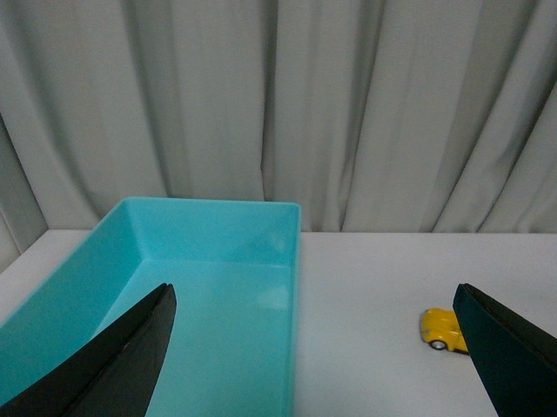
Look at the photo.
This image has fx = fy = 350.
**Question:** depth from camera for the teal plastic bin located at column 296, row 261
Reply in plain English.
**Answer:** The distance between the camera and the teal plastic bin located at column 296, row 261 comes out to 36.3 centimetres.

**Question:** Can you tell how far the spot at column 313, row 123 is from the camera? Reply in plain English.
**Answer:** The spot at column 313, row 123 is at a depth of 46.6 centimetres.

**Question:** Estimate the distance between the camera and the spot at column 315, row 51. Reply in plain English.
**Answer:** From where the picture was taken, the spot at column 315, row 51 is about 41.0 centimetres away.

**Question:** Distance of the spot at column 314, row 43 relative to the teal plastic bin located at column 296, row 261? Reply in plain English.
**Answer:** From the teal plastic bin located at column 296, row 261 to the spot at column 314, row 43 it is 25.3 centimetres.

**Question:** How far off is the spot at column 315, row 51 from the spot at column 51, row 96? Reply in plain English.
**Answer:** From the spot at column 51, row 96 to the spot at column 315, row 51 it is 34.4 centimetres.

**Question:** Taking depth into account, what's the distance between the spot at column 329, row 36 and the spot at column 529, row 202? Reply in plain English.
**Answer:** The spot at column 529, row 202 lies at a distance from the spot at column 329, row 36 of about 40.0 centimetres.

